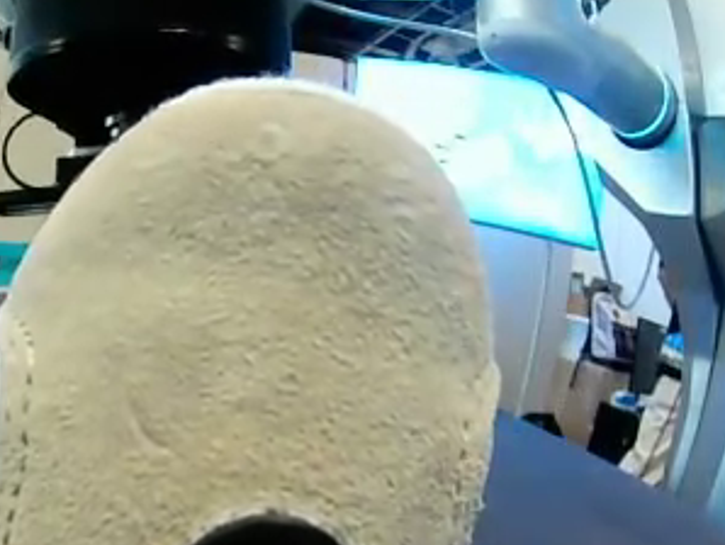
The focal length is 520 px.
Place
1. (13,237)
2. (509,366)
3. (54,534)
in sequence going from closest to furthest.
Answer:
(54,534), (13,237), (509,366)

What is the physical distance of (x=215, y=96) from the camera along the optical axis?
2.29 inches

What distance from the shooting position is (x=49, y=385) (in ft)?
0.152

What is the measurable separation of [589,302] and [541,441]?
2.800 m

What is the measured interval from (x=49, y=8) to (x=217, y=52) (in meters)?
0.039

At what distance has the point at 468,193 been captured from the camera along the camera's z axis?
200.4cm

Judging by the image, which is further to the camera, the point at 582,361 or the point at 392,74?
the point at 582,361

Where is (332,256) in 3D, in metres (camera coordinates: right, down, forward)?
(-0.003, -0.002, 0.057)

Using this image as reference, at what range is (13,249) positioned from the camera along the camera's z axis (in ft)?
4.774

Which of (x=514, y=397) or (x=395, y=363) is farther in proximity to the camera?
(x=514, y=397)

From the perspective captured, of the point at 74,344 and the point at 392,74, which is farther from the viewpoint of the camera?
the point at 392,74

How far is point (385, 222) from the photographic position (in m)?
0.060

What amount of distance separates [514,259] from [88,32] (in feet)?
9.046

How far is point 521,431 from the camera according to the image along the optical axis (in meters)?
0.459

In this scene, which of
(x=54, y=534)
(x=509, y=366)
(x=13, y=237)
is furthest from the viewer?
(x=509, y=366)

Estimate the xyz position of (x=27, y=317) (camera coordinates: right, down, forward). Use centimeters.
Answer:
(-3.7, 0.4, 4.8)

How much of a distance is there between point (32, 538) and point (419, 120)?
2.149m

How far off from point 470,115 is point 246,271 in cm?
210.1

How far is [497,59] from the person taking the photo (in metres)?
0.523

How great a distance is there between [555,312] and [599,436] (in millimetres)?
787

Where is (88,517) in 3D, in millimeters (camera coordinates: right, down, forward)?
(-27, 25, 43)

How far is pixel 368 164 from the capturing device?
0.061 m

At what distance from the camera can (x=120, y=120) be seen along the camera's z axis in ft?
0.403
